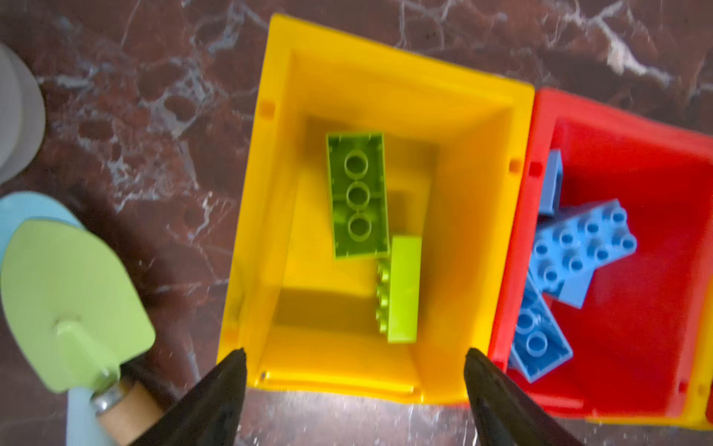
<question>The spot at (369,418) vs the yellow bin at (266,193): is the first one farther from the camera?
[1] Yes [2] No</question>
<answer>[1]</answer>
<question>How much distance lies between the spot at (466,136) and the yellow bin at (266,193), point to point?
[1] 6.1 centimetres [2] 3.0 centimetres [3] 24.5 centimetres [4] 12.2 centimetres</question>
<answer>[4]</answer>
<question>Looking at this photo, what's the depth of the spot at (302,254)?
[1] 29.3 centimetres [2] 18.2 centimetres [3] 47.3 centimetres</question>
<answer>[2]</answer>
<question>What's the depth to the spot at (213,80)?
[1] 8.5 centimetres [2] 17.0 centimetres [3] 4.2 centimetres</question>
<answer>[2]</answer>
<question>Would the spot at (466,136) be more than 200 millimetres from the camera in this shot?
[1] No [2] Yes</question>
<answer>[1]</answer>
